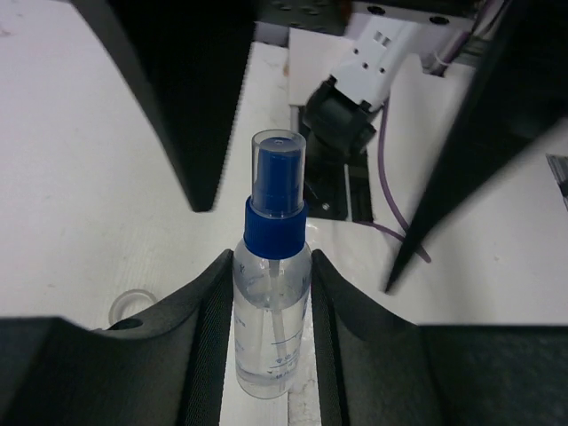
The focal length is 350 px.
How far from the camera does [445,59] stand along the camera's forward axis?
2.201 ft

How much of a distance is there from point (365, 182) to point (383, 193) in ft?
0.110

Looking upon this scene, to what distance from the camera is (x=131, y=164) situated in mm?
461

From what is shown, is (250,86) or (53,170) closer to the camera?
(53,170)

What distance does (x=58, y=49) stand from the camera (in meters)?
0.516

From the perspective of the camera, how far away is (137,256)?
0.409 m

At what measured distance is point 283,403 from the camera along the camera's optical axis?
376 mm

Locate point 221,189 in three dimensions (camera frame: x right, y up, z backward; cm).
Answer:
(-9.4, 3.6, -47.6)

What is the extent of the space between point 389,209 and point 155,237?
0.333 m

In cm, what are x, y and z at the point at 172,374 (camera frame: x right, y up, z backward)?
(-2.3, -3.1, -6.7)

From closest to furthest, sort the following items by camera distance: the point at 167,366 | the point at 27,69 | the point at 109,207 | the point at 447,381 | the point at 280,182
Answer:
the point at 447,381
the point at 167,366
the point at 280,182
the point at 109,207
the point at 27,69

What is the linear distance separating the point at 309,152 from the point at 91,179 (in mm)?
285

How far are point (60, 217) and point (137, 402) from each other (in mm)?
436

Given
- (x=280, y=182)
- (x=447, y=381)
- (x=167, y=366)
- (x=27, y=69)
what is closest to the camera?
(x=447, y=381)

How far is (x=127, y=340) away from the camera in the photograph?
50mm

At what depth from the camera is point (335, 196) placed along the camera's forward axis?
0.501m

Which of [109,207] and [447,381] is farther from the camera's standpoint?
[109,207]

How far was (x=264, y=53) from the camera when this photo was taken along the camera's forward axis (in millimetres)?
614

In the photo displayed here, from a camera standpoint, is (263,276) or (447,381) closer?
(447,381)

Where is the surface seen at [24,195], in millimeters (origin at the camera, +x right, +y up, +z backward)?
(-318, 24, -410)

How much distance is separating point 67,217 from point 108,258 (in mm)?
73

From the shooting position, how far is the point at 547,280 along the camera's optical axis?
533mm

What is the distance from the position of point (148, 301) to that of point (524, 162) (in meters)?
0.683
